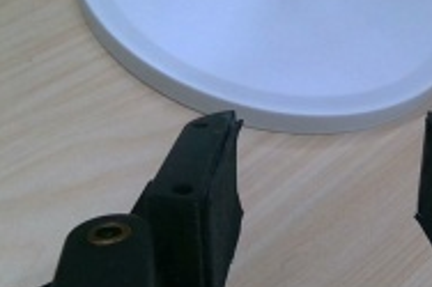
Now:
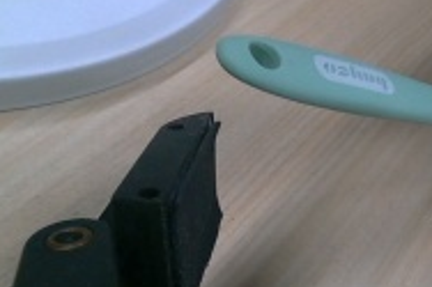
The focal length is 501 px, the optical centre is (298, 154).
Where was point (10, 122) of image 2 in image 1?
[335, 143]
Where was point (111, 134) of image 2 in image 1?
[390, 153]
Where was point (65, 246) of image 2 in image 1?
on the gripper
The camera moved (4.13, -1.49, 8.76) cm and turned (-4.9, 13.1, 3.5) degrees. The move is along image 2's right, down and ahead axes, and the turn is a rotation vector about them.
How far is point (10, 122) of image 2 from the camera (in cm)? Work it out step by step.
Same point in image 1: (335, 143)
Lens distortion: small
Without the rotation = (335, 143) rotated by (4.9, -13.1, -3.5) degrees = (218, 101)
Parallax in x = 218 - 10 = 208 px
Pixels from centre = 218 - 298 = -80 px
Depth = (focal length * move right - pixels from centre * move ahead) / parallax = (501 * 4.13 - (-80) * 8.76) / 208 = (2069.13 - (-700.8)) / 208 = 2769.93 / 208 = 13.3 cm
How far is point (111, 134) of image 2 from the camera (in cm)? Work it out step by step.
Same point in image 1: (390, 153)
Lens distortion: small
Without the rotation = (390, 153) rotated by (4.9, -13.1, -3.5) degrees = (273, 108)
Parallax in x = 273 - 111 = 162 px
Pixels from centre = 273 - 298 = -25 px
Depth = (focal length * move right - pixels from centre * move ahead) / parallax = (501 * 4.13 - (-25) * 8.76) / 162 = (2069.13 - (-219)) / 162 = 2288.13 / 162 = 14.1 cm
